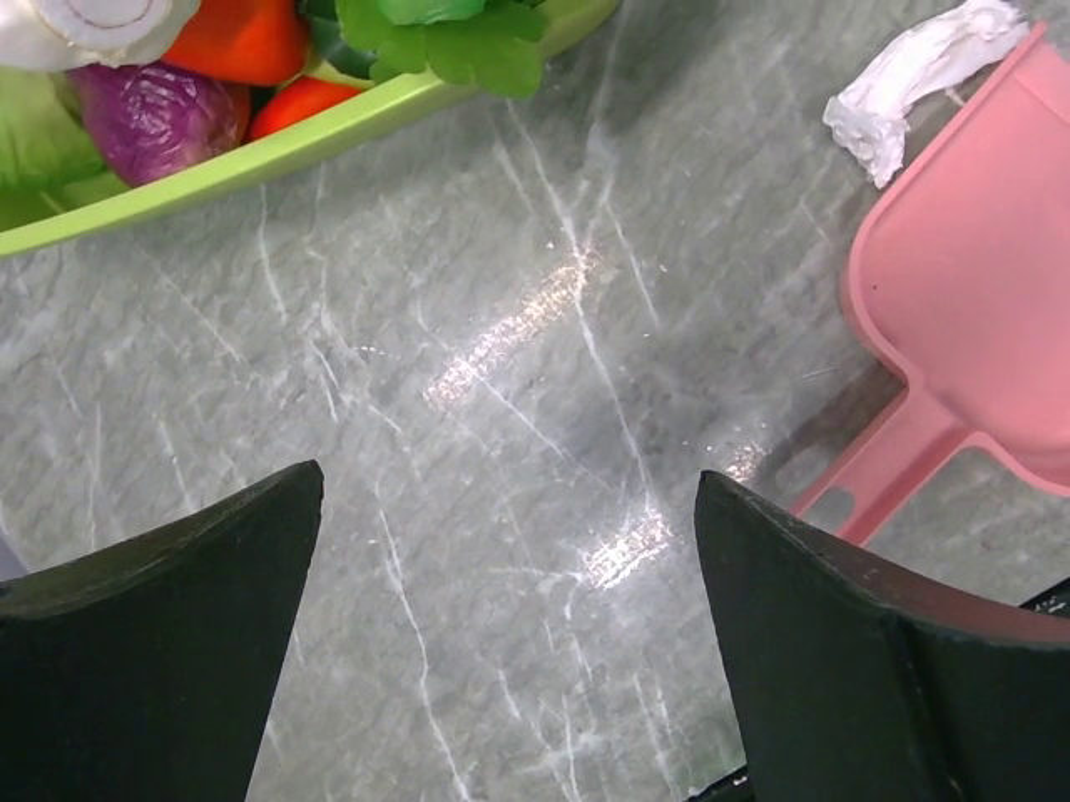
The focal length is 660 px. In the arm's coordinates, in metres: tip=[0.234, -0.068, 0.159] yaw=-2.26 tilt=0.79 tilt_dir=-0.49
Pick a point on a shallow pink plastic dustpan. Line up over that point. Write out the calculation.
Shallow pink plastic dustpan: pixel (957, 283)
Going straight down, the gripper lands at: (590, 410)
Offset right in the image ≈ 0.146 m
Offset up in the image ≈ 0.056 m
Image right, in the arm's axes = (cos(yaw), sin(yaw)) = (cos(-2.26), sin(-2.26)) = (-0.636, -0.772)
Image up, in the arm's axes = (-sin(yaw), cos(yaw)) = (0.772, -0.636)
Move = offset right · image right + offset up · image up = 0.146 · (-0.636, -0.772) + 0.056 · (0.772, -0.636) = (-0.050, -0.148) m
Goal = tip + move = (0.234, -0.068) + (-0.050, -0.148) = (0.184, -0.216) m
Distance to move = √((-0.050)² + (-0.148)²) = 0.156 m
Lined up before the move (within 0.02 m)? 0.156 ≥ 0.02, so no
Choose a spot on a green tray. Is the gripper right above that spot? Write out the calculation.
Green tray: pixel (124, 208)
Going straight down, the gripper lands at: (590, 410)
Offset right in the image ≈ -0.163 m
Offset up in the image ≈ 0.080 m
Image right, in the arm's axes = (cos(yaw), sin(yaw)) = (cos(-2.26), sin(-2.26)) = (-0.636, -0.772)
Image up, in the arm's axes = (-sin(yaw), cos(yaw)) = (0.772, -0.636)
Move = offset right · image right + offset up · image up = -0.163 · (-0.636, -0.772) + 0.080 · (0.772, -0.636) = (0.165, 0.075) m
Goal = tip + move = (0.234, -0.068) + (0.165, 0.075) = (0.399, 0.007) m
Distance to move = √(0.165² + 0.075²) = 0.181 m
Lined up (within 0.02 m)? 0.181 ≥ 0.02, so no
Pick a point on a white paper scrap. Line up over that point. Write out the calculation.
White paper scrap: pixel (942, 50)
Going straight down, the gripper lands at: (590, 410)
Offset right in the image ≈ 0.133 m
Offset up in the image ≈ 0.142 m
Image right, in the arm's axes = (cos(yaw), sin(yaw)) = (cos(-2.26), sin(-2.26)) = (-0.636, -0.772)
Image up, in the arm's axes = (-sin(yaw), cos(yaw)) = (0.772, -0.636)
Move = offset right · image right + offset up · image up = 0.133 · (-0.636, -0.772) + 0.142 · (0.772, -0.636) = (0.025, -0.193) m
Goal = tip + move = (0.234, -0.068) + (0.025, -0.193) = (0.259, -0.261) m
Distance to move = √(0.025² + (-0.193)²) = 0.195 m
Lined up before the move (within 0.02 m)? 0.195 ≥ 0.02, so no
